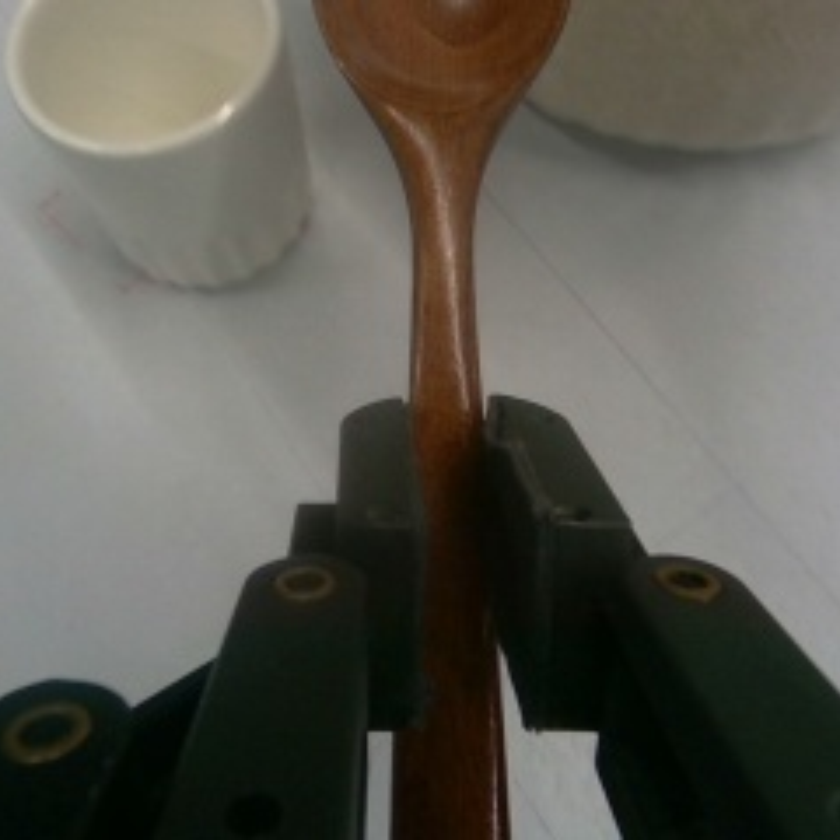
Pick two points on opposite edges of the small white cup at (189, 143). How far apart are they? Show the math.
Physical size ≈ 6.1 cm
Opposite edges: (50, 143), (302, 143)
Size in pixels = 302 - 50 = 252 px
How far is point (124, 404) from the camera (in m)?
0.218
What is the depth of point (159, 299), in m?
0.227
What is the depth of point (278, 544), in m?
0.204
